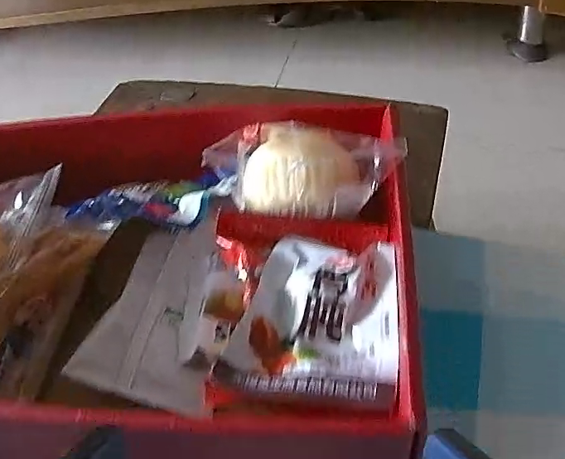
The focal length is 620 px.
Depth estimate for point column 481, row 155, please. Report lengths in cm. 73.6 centimeters
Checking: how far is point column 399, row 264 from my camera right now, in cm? 23.7 centimeters
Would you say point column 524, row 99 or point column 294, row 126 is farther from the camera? Point column 524, row 99
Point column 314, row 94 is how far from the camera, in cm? 45.6 centimeters
